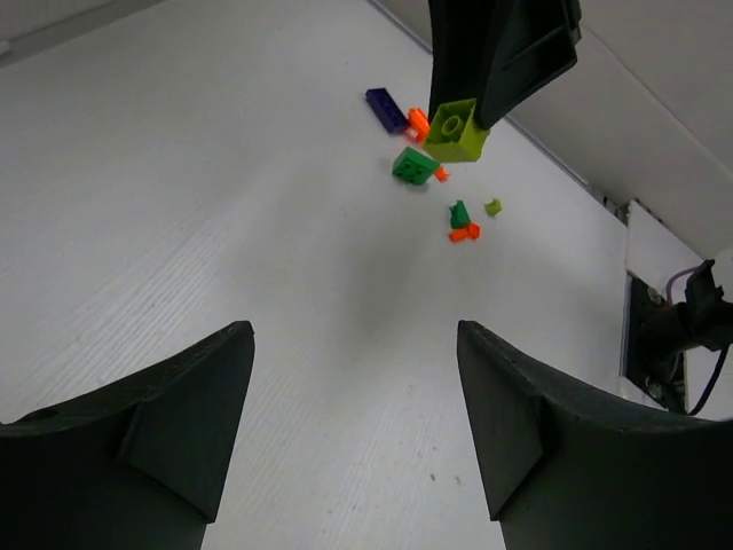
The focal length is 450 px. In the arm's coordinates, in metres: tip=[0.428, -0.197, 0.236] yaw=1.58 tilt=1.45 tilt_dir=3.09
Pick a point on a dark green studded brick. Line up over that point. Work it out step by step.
Dark green studded brick: pixel (414, 166)
Where the gripper would land: (226, 448)
Offset right in the picture ≈ 0.160 m
Offset up in the picture ≈ 0.319 m
Picture right, in the arm's axes = (cos(yaw), sin(yaw)) = (cos(1.58), sin(1.58)) = (-0.009, 1.000)
Picture up, in the arm's axes = (-sin(yaw), cos(yaw)) = (-1.000, -0.009)
Move = offset right * picture right + offset up * picture up = 0.160 * (-0.009, 1.000) + 0.319 * (-1.000, -0.009) = (-0.320, 0.157) m
New position = tip + move = (0.428, -0.197) + (-0.320, 0.157) = (0.108, -0.040) m
Distance to move = sqrt((-0.320)^2 + 0.157^2) = 0.356 m
Lined up already (within 0.02 m)? 0.356 >= 0.02, so no
